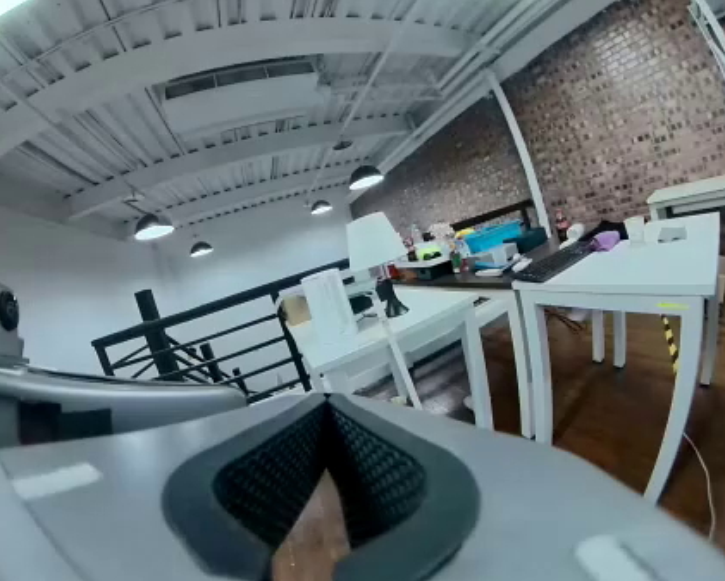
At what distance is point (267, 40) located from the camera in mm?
1290

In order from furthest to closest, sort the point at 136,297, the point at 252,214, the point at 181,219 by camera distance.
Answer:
the point at 252,214
the point at 181,219
the point at 136,297

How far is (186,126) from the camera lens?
71.76 inches

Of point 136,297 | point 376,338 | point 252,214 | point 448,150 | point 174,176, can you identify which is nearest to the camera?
point 376,338

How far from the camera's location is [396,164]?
470.2 cm

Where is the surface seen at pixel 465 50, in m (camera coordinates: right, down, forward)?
(1.166, -2.468, 2.026)

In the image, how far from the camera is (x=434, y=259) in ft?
4.364

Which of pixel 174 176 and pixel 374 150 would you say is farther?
pixel 374 150

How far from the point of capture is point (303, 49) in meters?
1.480

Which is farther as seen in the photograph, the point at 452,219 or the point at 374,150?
the point at 374,150

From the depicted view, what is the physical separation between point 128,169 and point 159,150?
54.9 centimetres

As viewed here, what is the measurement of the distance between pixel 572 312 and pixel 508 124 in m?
2.164

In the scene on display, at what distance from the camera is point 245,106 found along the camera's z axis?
75.46 inches

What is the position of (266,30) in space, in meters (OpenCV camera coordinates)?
(-0.629, -1.806, 1.221)

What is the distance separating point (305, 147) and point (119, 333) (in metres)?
3.144

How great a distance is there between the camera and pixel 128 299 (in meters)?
3.208

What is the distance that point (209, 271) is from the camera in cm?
442.1

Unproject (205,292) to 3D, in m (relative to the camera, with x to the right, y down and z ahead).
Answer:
(-2.946, 0.074, 4.396)

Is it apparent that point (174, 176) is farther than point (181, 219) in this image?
No

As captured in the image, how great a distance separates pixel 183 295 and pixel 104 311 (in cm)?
166.0

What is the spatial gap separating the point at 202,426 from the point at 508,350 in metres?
2.146

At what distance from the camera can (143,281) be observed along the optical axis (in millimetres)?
3720

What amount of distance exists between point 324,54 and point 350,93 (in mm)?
614
